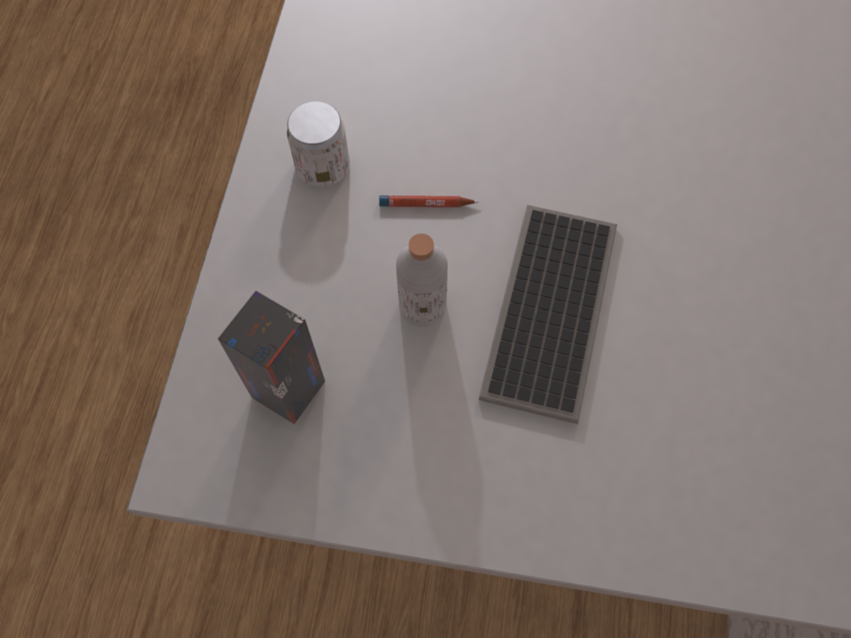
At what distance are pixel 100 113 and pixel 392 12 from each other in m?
1.288

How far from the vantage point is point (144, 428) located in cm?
197.6

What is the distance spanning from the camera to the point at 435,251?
40.83 inches

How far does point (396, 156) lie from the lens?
1.269m

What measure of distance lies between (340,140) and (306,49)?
0.264 m

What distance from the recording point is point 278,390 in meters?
0.981

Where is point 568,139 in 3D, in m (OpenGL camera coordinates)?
(0.214, 0.270, -1.280)

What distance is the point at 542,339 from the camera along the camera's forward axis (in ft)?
3.690

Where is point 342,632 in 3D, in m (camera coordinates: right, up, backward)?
(-0.173, -0.657, -1.786)

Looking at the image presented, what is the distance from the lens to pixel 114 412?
1.994 metres

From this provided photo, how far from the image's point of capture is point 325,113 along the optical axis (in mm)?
1174

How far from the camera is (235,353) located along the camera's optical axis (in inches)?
37.15

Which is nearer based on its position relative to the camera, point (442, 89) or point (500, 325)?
point (500, 325)

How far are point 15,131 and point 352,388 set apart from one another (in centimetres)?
170.5

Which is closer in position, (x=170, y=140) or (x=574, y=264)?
(x=574, y=264)

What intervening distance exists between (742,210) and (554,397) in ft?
1.341

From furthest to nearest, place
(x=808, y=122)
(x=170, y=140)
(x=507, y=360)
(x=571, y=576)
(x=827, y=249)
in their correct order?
(x=170, y=140)
(x=808, y=122)
(x=827, y=249)
(x=507, y=360)
(x=571, y=576)
